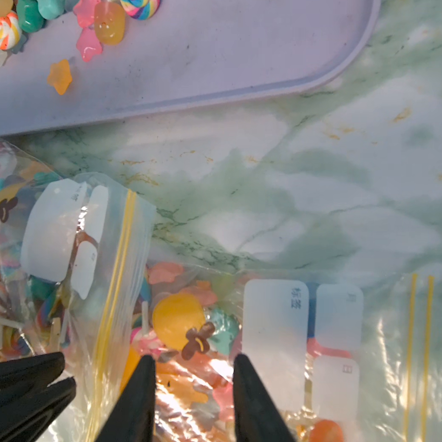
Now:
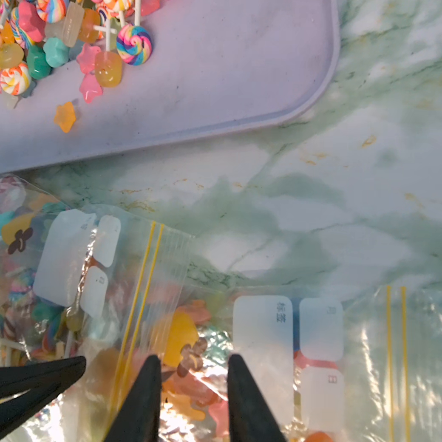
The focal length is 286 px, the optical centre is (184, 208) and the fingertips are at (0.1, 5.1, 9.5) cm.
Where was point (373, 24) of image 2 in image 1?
out of view
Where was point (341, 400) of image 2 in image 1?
[354, 390]
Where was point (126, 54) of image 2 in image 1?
[130, 5]
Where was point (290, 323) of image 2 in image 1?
[305, 310]
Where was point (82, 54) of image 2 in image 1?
[79, 5]
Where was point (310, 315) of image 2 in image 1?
[327, 302]
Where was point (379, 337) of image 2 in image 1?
[400, 327]
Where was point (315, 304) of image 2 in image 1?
[333, 291]
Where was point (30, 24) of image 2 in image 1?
out of view
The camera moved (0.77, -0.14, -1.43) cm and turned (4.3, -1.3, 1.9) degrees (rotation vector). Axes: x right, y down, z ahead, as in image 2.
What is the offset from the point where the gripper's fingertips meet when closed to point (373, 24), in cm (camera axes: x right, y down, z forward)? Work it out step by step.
Same point in image 1: out of view, so can't triangulate
Estimated depth: about 15.0 cm
Right of the camera: about 9.9 cm
Down from the camera: about -9.1 cm
Offset = (right, down, depth) - fingertips = (9.9, -9.1, 15.0) - (0.1, 5.1, 9.5) = (9.8, -14.2, 5.5) cm
Between the fingers? no
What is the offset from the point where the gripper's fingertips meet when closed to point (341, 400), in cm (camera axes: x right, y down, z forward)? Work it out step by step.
Same point in image 1: (354, 390)
Lens distortion: small
With the camera's turn undone = (354, 390) rotated by (-4.3, 1.3, -1.9) degrees = (379, 418)
Disparity in x = 379 - 341 = 38 px
Pixels from centre = 379 - 184 = 195 px
Depth = (focal length * move right - pixels from centre * move ahead) / disparity = (286 * 0.77 - 195 * (-1.43)) / 38 = (220.22 - (-278.85)) / 38 = 499.07 / 38 = 13.1 cm
Right of the camera: about 7.1 cm
Down from the camera: about 8.2 cm
Offset = (right, down, depth) - fingertips = (7.1, 8.2, 13.1) - (0.1, 5.1, 9.5) = (7.0, 3.1, 3.6) cm
Between the fingers? no
